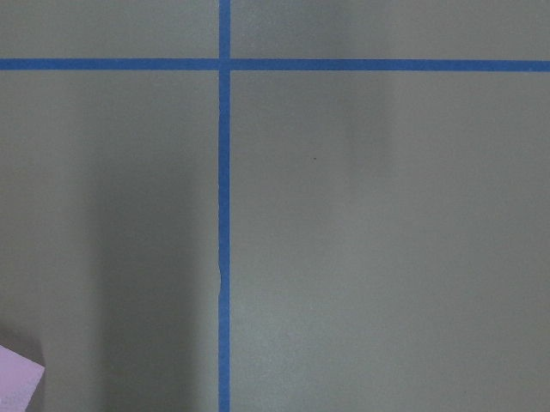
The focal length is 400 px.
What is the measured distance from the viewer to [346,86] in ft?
1.18

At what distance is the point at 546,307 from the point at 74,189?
1.465 feet

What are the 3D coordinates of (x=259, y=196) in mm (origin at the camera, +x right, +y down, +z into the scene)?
(-15, -7, 359)

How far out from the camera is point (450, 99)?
361mm

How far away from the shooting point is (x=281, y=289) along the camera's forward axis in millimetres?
361

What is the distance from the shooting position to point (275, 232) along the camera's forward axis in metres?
0.36

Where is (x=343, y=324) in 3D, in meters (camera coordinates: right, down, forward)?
(0.062, 0.110, 0.363)

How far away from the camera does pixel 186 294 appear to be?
35.9 centimetres

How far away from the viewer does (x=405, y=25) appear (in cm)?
35.8

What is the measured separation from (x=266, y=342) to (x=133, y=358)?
12.1cm

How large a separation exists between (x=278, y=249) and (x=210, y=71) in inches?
6.75

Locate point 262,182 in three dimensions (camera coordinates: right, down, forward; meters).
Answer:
(-0.011, -0.020, 0.359)

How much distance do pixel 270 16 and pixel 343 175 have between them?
0.516 feet

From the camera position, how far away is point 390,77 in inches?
14.14

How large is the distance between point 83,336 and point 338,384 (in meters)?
0.23

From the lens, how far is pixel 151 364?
0.36 meters

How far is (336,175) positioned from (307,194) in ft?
0.10

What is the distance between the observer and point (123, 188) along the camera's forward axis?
1.167 ft
